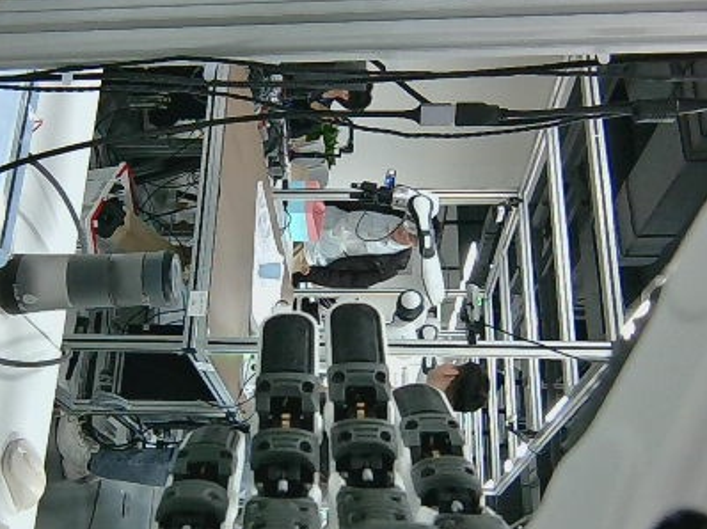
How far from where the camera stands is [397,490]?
0.232 metres

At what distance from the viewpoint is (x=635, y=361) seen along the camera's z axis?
11.0 centimetres

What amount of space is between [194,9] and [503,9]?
0.696 feet

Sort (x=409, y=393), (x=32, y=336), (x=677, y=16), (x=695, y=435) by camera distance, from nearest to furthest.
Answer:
(x=695, y=435) → (x=409, y=393) → (x=677, y=16) → (x=32, y=336)

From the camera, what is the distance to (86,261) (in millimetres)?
1021

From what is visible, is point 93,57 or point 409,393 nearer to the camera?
point 409,393

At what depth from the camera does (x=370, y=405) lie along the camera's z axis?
0.803 ft

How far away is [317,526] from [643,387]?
15.9cm

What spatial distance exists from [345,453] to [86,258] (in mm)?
826

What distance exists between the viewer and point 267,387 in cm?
24.3

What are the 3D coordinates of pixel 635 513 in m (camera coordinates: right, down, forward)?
(0.035, 0.031, 0.104)

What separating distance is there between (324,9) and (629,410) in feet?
1.678

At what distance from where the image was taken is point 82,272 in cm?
101.2

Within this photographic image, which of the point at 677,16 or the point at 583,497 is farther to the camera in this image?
the point at 677,16

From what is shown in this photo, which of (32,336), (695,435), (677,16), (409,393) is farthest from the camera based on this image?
(32,336)

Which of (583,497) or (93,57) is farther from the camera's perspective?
(93,57)

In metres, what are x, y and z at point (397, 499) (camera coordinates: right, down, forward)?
(0.011, 0.061, 0.212)

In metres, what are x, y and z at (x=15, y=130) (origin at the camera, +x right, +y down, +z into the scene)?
(-0.445, -0.177, 1.065)

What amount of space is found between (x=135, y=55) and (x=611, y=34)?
1.072 ft

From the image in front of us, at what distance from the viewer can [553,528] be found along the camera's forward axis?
0.368 feet

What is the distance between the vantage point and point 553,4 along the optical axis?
0.576 metres

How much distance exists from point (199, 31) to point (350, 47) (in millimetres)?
106

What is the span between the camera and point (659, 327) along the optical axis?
0.109 metres
